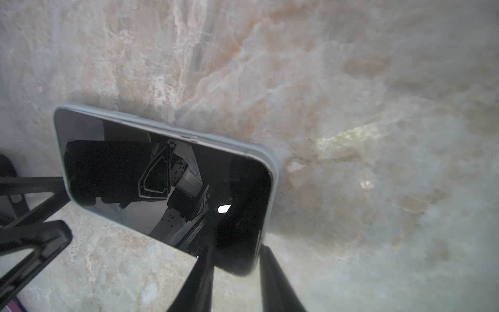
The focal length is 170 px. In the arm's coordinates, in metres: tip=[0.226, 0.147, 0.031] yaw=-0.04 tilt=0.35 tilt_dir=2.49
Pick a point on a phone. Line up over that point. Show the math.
Phone: at (184, 185)
Going straight down, the gripper lands at: (236, 250)
Gap right in the image ~ -0.029 m
Gap up in the image ~ 0.034 m
Image right, in the arm's axes = (cos(yaw), sin(yaw)) = (cos(-0.04), sin(-0.04)) = (0.999, -0.040)
Image up, in the arm's axes = (-sin(yaw), cos(yaw)) = (0.040, 0.999)
Move = gap right * image right + gap up * image up = -0.029 * (0.999, -0.040) + 0.034 * (0.040, 0.999) = (-0.028, 0.035) m
Goal = tip + move = (0.226, 0.147) + (-0.028, 0.035) = (0.198, 0.182) m
Distance to move = sqrt((-0.028)**2 + 0.035**2) = 0.045 m
Lined up before the move (within 0.02 m)? 0.045 >= 0.02, so no
